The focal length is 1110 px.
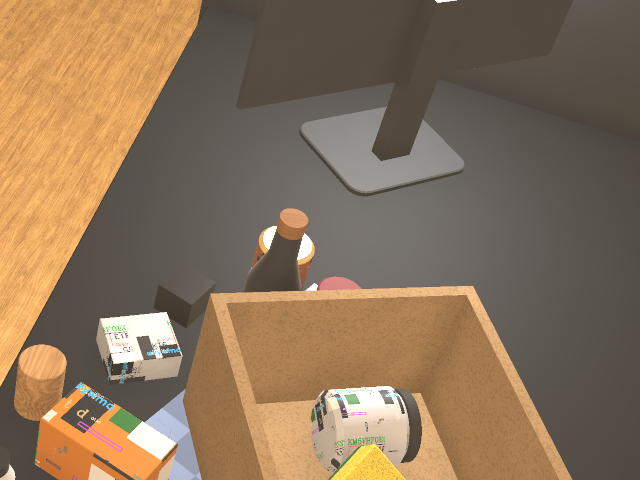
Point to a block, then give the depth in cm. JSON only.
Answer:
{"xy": [184, 295], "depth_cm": 129.5}

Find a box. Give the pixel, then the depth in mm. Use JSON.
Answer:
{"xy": [138, 348], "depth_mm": 1222}

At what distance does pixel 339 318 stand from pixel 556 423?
34.1 cm

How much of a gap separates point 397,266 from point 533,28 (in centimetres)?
45.6

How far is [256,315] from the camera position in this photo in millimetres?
1143

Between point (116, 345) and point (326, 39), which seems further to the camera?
point (326, 39)

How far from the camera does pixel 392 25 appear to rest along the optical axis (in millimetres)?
1490

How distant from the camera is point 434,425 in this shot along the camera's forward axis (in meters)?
1.290

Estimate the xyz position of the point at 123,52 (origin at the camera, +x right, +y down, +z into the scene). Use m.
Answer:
(-0.582, -0.555, 3.297)

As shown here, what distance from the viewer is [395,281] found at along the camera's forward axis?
4.809 feet

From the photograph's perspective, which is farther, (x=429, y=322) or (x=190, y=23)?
(x=190, y=23)

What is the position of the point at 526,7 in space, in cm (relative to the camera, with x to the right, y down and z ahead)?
(30.3, -34.1, 163.1)

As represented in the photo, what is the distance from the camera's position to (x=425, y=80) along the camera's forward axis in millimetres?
1568

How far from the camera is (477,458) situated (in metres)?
1.197

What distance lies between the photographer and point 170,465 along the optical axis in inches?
43.68

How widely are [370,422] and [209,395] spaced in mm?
171

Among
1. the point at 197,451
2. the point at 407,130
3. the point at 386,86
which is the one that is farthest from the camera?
the point at 386,86

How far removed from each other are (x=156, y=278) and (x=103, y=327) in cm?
14.4

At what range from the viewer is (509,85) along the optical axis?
1.859 meters
